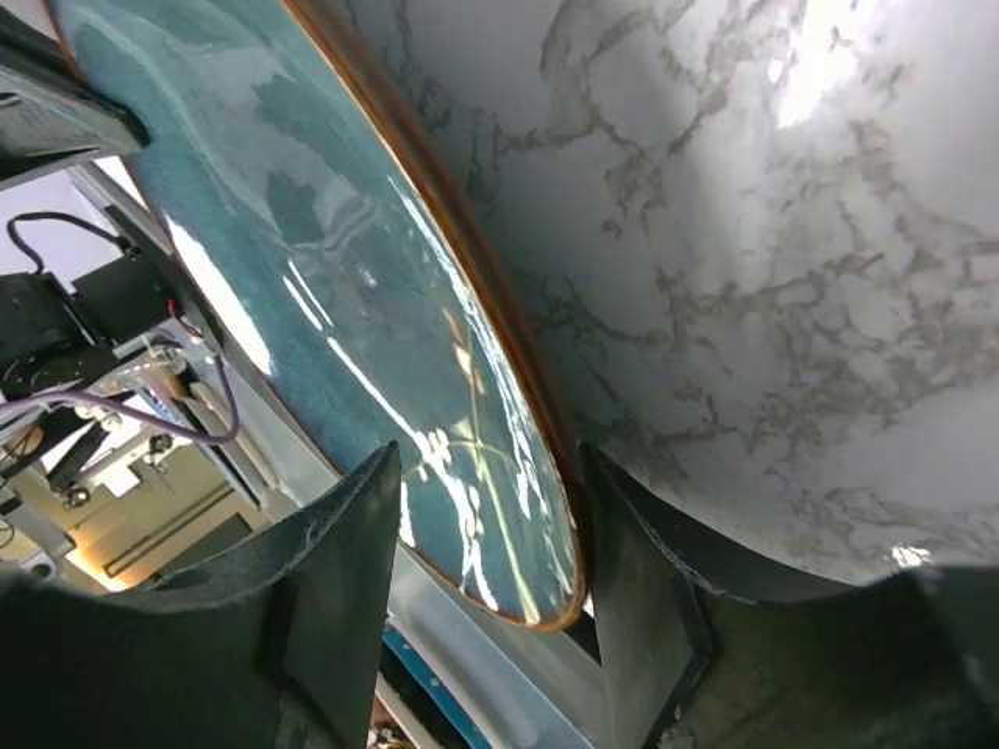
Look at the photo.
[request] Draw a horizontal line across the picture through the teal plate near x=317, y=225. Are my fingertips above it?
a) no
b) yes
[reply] a
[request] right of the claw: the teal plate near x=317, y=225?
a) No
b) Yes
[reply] a
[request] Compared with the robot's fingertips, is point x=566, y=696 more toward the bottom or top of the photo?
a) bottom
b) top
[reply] a
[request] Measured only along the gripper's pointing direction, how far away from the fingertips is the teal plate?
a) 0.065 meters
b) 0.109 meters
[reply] a
